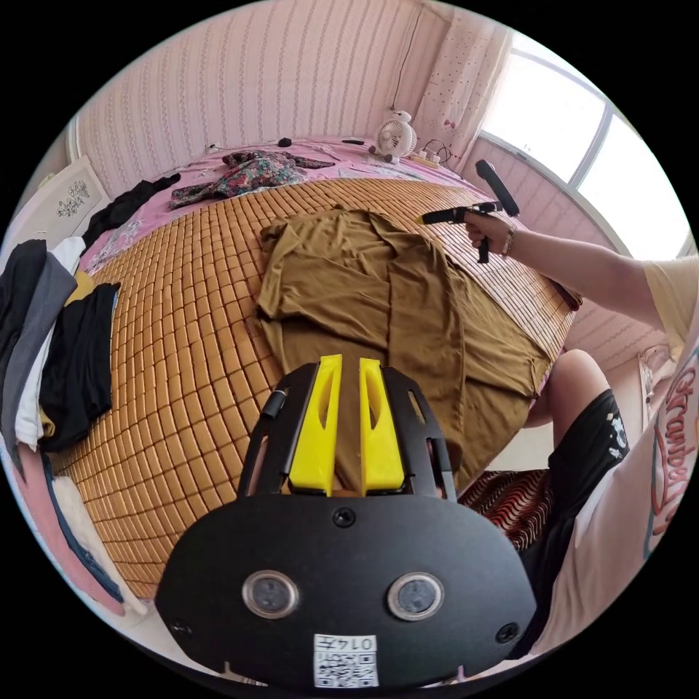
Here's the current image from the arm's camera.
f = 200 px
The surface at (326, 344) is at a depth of 262 mm.
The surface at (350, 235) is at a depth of 379 mm.
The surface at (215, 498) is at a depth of 167 mm.
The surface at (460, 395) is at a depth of 253 mm.
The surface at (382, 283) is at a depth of 323 mm.
